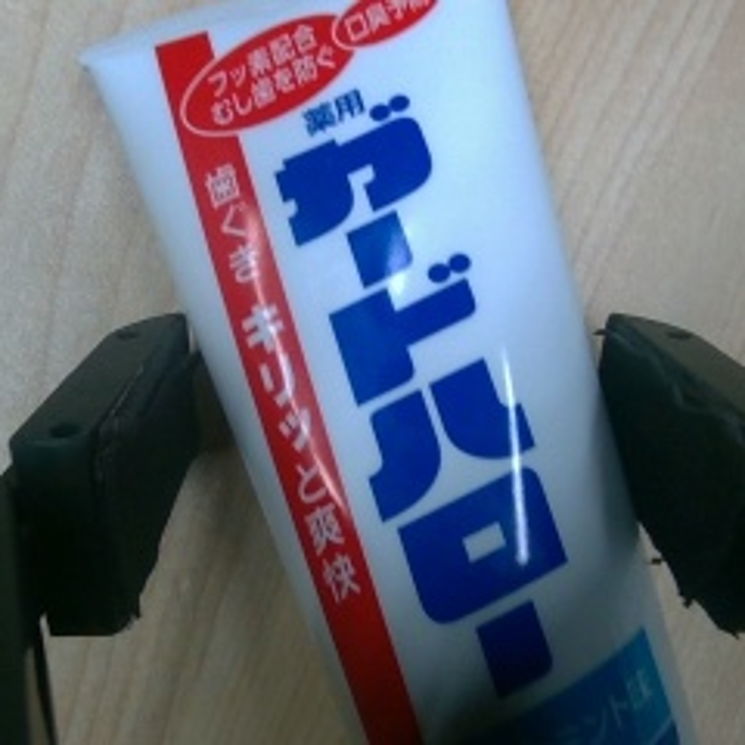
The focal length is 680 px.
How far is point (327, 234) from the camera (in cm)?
8.5
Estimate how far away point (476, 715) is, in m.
0.07
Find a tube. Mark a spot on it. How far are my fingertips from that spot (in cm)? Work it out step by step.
Where the fingertips would meet: at (408, 384), depth ~ 11.2 cm
Tube: at (420, 358), depth ~ 8.1 cm
Ahead = object depth - fingertip depth = 8.1 - 11.2 = -3.1 cm
Right of the fingertips ~ -0.1 cm
Down from the fingertips ~ -0.4 cm
Total distance = sqrt(ahead**2 + right**2 + down**2) = sqrt((-3.1)**2 + (-0.1)**2 + (-0.4)**2) = 3.1 cm
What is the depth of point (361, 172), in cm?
8.7
